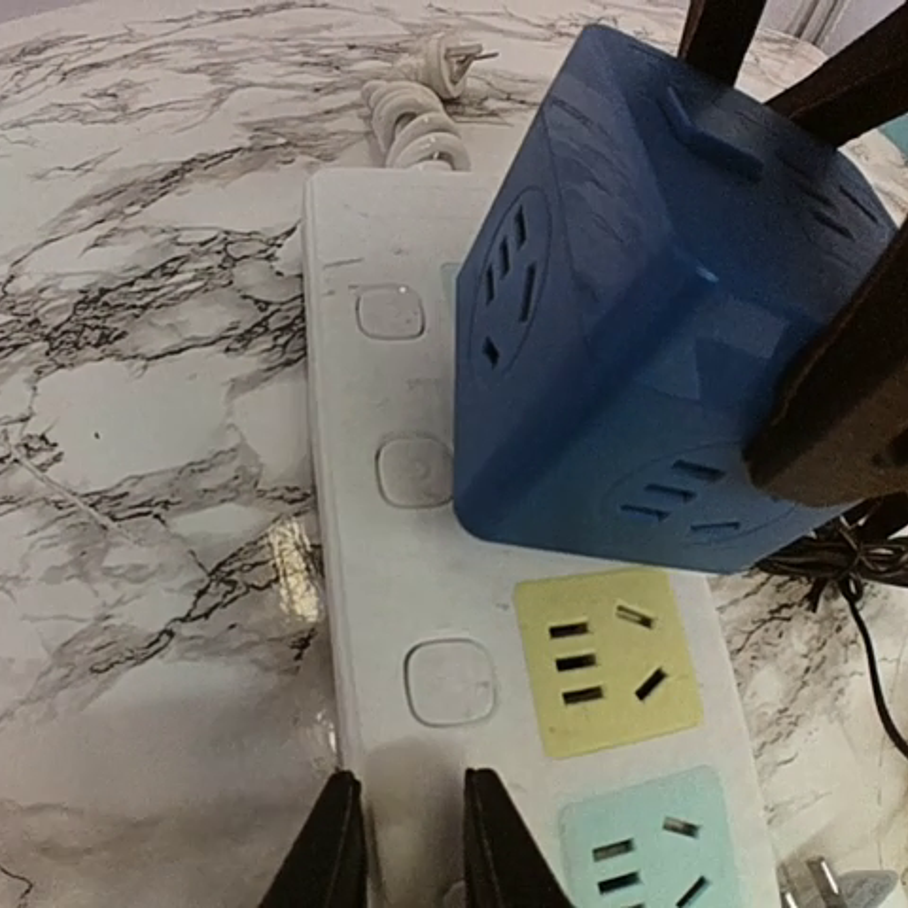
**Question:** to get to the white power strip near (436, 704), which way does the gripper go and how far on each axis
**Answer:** right by 0.3 centimetres, up by 0.9 centimetres, forward by 1.3 centimetres

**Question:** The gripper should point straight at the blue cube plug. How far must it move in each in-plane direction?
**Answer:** right by 2.0 centimetres, up by 6.8 centimetres

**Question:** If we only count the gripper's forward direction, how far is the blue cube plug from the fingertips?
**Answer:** 1.5 centimetres

